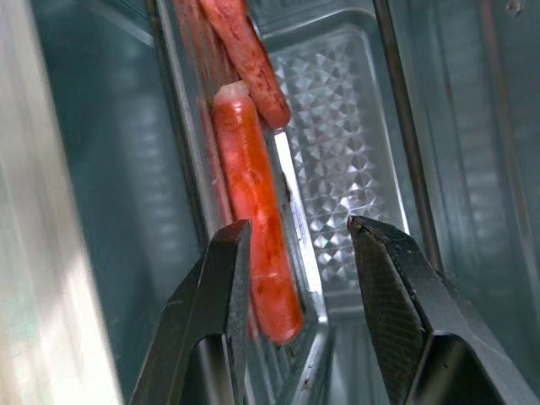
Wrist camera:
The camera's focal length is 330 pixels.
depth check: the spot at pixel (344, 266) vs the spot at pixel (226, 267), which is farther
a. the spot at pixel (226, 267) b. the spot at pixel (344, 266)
b.
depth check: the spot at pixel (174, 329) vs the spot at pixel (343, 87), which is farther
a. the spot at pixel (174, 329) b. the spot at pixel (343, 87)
b.
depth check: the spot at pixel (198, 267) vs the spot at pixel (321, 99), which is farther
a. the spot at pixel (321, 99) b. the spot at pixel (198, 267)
a.
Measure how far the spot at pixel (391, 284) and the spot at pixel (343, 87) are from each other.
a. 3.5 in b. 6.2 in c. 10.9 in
c.
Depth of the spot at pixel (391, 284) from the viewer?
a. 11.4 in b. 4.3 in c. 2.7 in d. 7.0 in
c.
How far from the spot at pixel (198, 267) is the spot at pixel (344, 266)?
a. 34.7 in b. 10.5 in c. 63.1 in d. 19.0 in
b.
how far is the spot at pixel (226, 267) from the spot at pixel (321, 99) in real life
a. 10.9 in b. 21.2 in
a.
